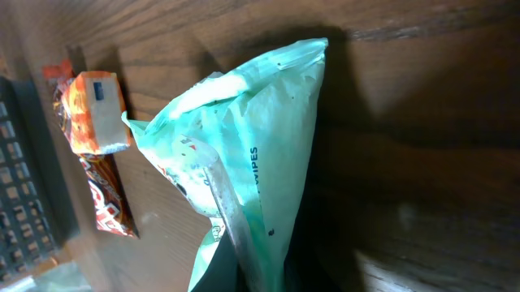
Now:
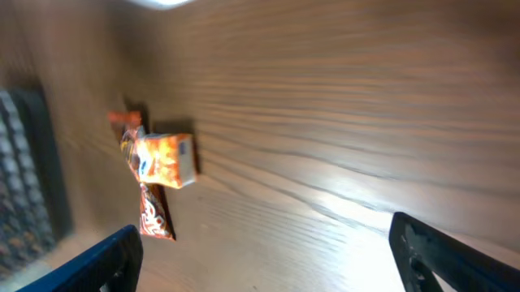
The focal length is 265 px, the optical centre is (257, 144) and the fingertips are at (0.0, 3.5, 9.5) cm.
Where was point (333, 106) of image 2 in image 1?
out of view
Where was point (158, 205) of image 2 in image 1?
[109, 189]
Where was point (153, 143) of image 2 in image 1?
[67, 91]
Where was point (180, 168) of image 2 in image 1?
[95, 121]
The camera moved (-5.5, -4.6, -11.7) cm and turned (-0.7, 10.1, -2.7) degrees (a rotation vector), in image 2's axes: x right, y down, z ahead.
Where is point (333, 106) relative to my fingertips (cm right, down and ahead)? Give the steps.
In image 1: out of view, so can't triangulate
Depth by eye ≈ 18.7 cm
Right of the camera = (x - centre x) × depth / focal length = (333 - 257) × 18.7 / 265 = 5.4 cm
Down from the camera = (y - centre y) × depth / focal length = (106 - 144) × 18.7 / 265 = -2.7 cm
From the fingertips = (right, down, depth) - fingertips = (5.4, -2.7, 18.7) - (0.0, 3.5, 9.5) = (5.4, -6.2, 9.2) cm
Between the fingers? no
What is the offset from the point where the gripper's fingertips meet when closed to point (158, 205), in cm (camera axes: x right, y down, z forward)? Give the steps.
In image 1: (109, 189)
Lens distortion: small
Corrected for the turn = (109, 189) rotated by (0.7, -10.1, 2.7) degrees = (38, 182)
Parallax in x = 38 - 158 = -120 px
Pixels from centre = 38 - 257 = -219 px
Depth = (focal length × move right - pixels from centre × move ahead) / parallax = (265 × (-5.5) - (-219) × (-11.7)) / (-120) = (-1457.5 - 2562.3) / (-120) = -4019.8 / (-120) = 33.5 cm
Right of the camera = (x - centre x) × depth / focal length = (158 - 257) × 33.5 / 265 = -12.5 cm
Down from the camera = (y - centre y) × depth / focal length = (205 - 144) × 33.5 / 265 = 7.7 cm
From the fingertips = (right, down, depth) - fingertips = (-12.5, 7.7, 33.5) - (0.0, 3.5, 9.5) = (-12.5, 4.2, 24.0) cm
Between the fingers? no
